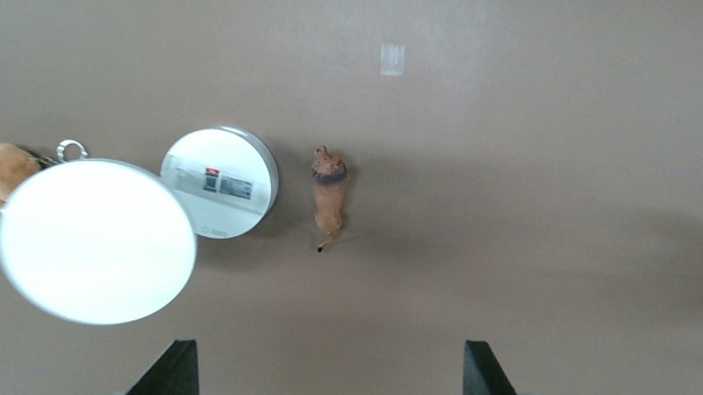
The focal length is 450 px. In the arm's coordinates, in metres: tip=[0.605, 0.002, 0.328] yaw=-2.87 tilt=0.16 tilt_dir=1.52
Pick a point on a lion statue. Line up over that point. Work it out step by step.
Lion statue: pixel (327, 194)
Going straight down, the gripper lands at: (367, 163)
Error right in the image ≈ -0.038 m
Error up in the image ≈ -0.020 m
Image right, in the arm's axes = (cos(yaw), sin(yaw)) = (cos(-2.87), sin(-2.87)) = (-0.963, -0.268)
Image up, in the arm's axes = (-sin(yaw), cos(yaw)) = (0.268, -0.963)
Move = error right × image right + error up × image up = -0.038 × (-0.963, -0.268) + (-0.020) × (0.268, -0.963) = (0.031, 0.029) m
Goal = tip + move = (0.605, 0.002) + (0.031, 0.029) = (0.636, 0.031) m
Length of the move = √(0.031² + 0.029²) = 0.042 m
Lined up before the move (within 0.02 m)? 0.042 ≥ 0.02, so no
